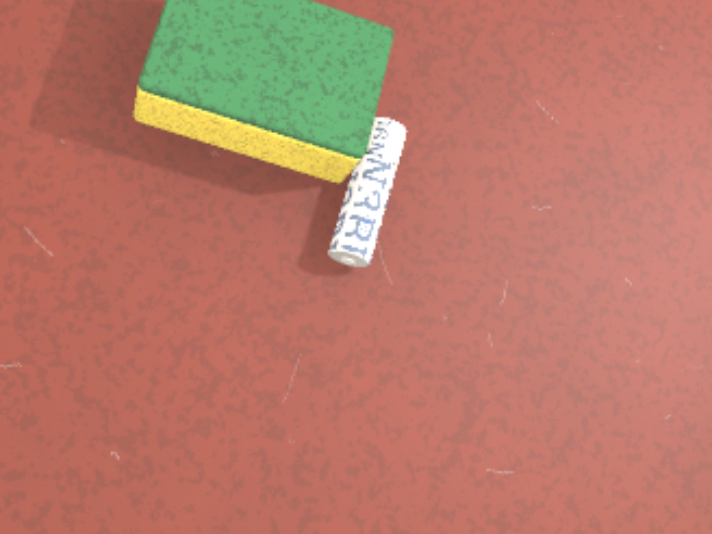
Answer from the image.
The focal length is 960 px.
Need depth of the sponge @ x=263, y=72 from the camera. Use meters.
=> about 0.386 metres
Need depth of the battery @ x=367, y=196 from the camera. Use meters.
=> about 0.410 metres
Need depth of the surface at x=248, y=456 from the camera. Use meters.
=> about 0.390 metres
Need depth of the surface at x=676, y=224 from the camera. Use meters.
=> about 0.470 metres
